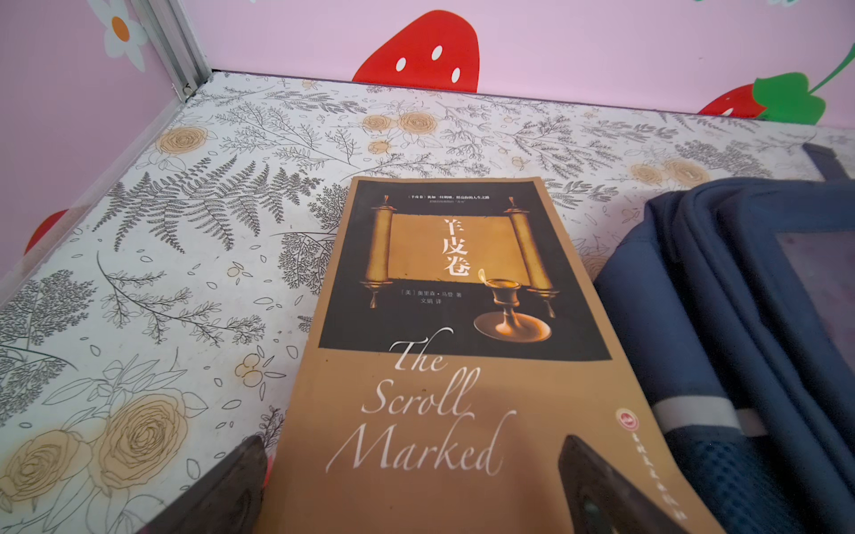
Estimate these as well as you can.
Operator: What distance is the brown book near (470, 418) from the robot's fingertips, in cm? Digits only.
Robot: 3.2
